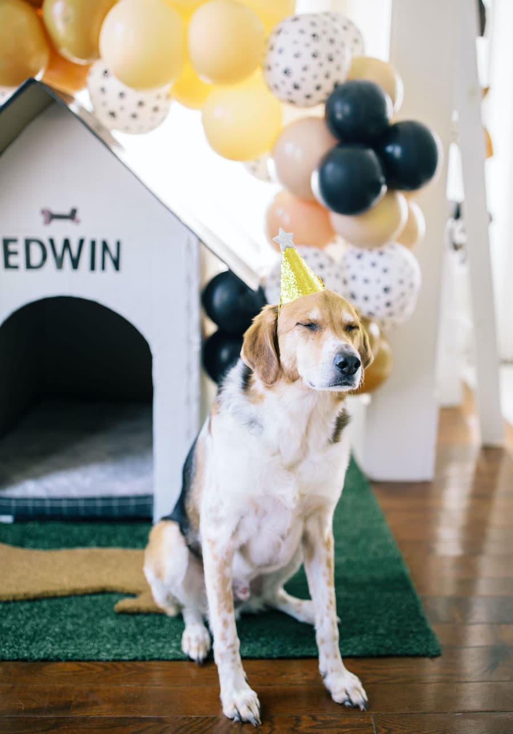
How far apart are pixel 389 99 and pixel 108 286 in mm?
1228

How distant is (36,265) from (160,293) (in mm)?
480

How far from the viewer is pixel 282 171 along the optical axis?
251 centimetres

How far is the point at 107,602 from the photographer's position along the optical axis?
2211 millimetres

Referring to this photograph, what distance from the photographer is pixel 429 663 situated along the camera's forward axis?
1968mm

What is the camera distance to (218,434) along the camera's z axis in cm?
177

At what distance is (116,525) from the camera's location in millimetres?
2754

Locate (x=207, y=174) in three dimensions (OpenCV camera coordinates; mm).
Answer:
(-274, -1086, 3746)

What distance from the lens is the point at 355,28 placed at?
8.50 ft

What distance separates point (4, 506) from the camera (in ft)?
9.04

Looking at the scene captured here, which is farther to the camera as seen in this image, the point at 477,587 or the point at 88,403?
the point at 88,403

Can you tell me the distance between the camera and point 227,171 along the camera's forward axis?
148 inches

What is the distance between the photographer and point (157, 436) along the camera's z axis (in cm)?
263

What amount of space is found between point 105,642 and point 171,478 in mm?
776

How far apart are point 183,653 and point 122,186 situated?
5.32ft

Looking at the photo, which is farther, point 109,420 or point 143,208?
point 109,420

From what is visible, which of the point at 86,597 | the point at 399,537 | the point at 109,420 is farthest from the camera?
the point at 109,420

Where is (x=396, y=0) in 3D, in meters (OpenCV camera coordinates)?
(0.57, -1.50, 2.73)

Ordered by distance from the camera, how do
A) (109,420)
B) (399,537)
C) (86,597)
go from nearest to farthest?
(86,597) < (399,537) < (109,420)

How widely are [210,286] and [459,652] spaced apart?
1528 mm

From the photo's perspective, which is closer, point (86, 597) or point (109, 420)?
point (86, 597)

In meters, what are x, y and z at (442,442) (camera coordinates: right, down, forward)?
(1.06, 0.43, 3.81)

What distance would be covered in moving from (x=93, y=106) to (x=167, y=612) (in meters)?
1.94
